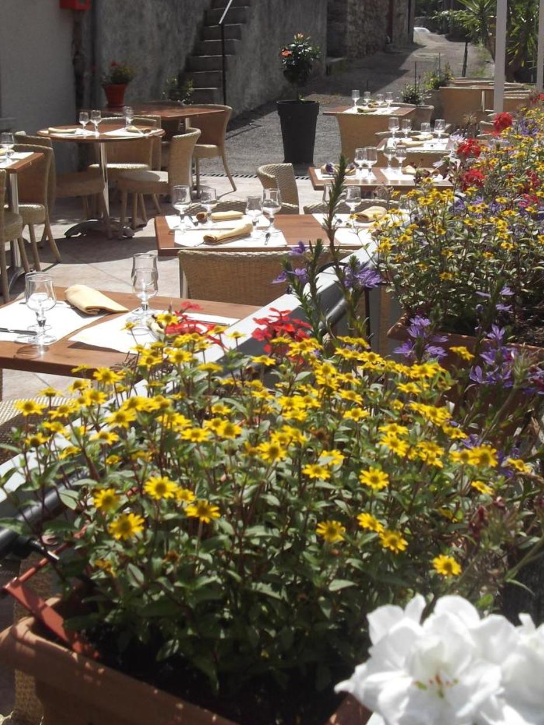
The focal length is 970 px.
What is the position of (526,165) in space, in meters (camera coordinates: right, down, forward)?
(1.02, -0.78, 3.78)

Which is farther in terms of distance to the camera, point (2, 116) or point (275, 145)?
point (275, 145)

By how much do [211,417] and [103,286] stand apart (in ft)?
15.4

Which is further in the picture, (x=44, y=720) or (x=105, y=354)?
(x=105, y=354)

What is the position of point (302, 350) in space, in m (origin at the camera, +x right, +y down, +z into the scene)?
(0.05, -0.02, 1.49)

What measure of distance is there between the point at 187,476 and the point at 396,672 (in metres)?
0.48

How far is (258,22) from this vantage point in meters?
13.7

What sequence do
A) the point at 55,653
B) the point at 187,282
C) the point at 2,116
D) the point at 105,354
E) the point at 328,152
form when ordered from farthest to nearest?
the point at 328,152 > the point at 2,116 > the point at 187,282 > the point at 105,354 > the point at 55,653

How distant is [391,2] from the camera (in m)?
23.5

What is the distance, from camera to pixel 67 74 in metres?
9.70

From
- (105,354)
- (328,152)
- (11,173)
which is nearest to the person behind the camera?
(105,354)

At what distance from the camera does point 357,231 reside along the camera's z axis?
3.80 metres

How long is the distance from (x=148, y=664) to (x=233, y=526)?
188mm

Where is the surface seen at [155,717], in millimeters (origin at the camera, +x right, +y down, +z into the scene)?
(-118, 360, 1031)

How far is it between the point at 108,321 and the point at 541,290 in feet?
4.22

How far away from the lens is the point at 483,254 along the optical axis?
2536 millimetres

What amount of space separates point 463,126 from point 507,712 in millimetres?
7080

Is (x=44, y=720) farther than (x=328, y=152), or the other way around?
(x=328, y=152)

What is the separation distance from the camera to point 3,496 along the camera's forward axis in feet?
3.99

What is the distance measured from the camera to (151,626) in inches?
44.0

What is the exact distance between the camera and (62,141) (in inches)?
324

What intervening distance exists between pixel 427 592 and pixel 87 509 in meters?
0.41

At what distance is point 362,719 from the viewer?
3.62 ft
